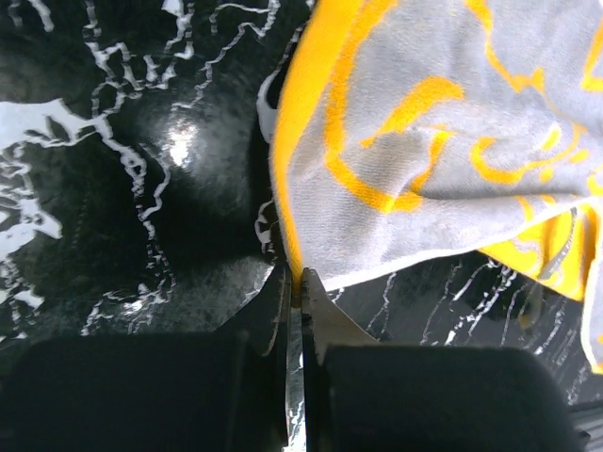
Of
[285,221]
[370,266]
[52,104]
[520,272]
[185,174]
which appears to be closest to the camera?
[52,104]

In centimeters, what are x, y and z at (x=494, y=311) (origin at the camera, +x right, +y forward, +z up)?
(14.9, 28.4, -6.4)

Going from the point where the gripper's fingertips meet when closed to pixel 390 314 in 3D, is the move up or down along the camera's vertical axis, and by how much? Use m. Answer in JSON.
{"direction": "down", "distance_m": 0.032}

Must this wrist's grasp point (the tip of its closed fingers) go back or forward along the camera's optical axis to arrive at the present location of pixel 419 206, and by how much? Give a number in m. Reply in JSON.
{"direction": "forward", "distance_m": 0.039}

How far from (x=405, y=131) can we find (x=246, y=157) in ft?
0.26

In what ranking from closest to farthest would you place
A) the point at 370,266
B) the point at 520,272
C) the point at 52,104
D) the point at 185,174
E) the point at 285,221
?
1. the point at 52,104
2. the point at 185,174
3. the point at 285,221
4. the point at 370,266
5. the point at 520,272

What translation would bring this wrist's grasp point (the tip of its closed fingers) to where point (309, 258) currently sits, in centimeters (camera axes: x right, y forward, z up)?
(0.5, 1.8, 0.6)

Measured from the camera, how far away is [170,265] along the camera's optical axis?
0.14 meters

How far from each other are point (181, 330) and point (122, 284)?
0.03 metres

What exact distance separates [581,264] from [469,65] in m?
0.23

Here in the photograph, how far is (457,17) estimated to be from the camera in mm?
163

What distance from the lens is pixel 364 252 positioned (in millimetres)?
179

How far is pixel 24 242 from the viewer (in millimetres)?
115

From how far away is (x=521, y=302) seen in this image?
302 mm

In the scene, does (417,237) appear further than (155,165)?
Yes

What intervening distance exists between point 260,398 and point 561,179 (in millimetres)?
268

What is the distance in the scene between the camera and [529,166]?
225 millimetres

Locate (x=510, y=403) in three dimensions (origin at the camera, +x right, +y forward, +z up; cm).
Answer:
(1.7, 3.0, -1.5)

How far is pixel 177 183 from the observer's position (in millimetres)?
132

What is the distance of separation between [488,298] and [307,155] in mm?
200

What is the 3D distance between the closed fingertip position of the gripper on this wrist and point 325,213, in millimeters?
33

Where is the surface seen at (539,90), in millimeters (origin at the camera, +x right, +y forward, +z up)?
(137, 211, 81)

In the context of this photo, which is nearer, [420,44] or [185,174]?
[185,174]

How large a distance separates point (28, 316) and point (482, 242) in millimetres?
215

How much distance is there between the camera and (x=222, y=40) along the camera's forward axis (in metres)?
0.12

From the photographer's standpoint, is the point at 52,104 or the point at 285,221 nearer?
the point at 52,104

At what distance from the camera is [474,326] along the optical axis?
27.6 cm
